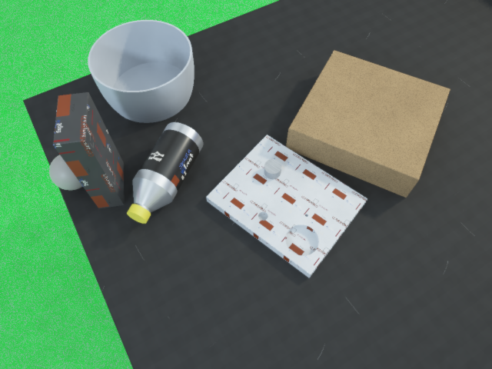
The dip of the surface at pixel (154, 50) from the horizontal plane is 79°.
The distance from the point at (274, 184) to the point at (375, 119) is 0.186 metres.
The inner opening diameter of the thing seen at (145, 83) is 0.161 metres.
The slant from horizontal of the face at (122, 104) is 86°.
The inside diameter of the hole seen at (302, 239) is 0.047 metres.
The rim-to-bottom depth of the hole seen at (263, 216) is 0.006 metres.
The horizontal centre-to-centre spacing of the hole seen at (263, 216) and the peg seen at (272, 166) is 0.077 metres.
